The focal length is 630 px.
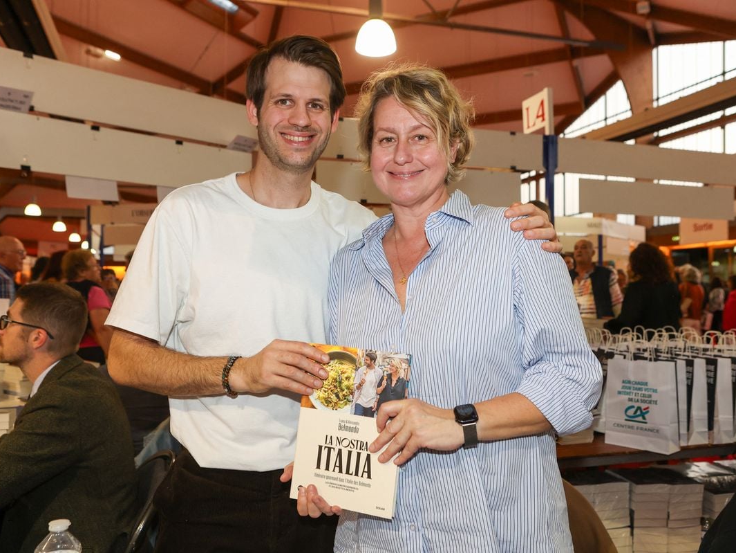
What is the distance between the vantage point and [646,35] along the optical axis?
15.0 meters

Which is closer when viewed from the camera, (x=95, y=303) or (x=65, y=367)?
(x=65, y=367)

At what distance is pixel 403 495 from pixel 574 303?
0.58 metres

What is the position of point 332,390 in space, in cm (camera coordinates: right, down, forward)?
(-8, 25, 135)

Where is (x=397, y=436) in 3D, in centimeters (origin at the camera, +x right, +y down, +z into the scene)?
(6, 32, 124)

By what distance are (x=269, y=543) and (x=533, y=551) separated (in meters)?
0.67

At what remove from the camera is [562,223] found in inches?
422

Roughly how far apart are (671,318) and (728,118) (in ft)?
43.1

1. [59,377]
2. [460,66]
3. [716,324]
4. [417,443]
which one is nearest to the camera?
[417,443]

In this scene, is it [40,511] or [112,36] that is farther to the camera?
[112,36]

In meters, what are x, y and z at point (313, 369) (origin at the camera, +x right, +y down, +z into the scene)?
(-0.12, 0.20, 1.34)

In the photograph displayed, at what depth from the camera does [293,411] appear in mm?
1673

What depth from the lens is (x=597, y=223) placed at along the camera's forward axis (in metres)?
11.0

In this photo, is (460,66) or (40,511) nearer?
(40,511)

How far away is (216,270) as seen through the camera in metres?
1.67

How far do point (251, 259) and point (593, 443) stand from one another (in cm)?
221

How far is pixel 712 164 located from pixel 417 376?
603cm

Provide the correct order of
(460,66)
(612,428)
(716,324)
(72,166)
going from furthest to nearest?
(460,66) > (716,324) > (72,166) > (612,428)

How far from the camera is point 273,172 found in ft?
5.87

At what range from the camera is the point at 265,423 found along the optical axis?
164cm

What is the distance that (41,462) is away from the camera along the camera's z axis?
2.14 meters

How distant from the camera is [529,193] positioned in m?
21.9

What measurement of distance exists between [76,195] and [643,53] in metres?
14.8
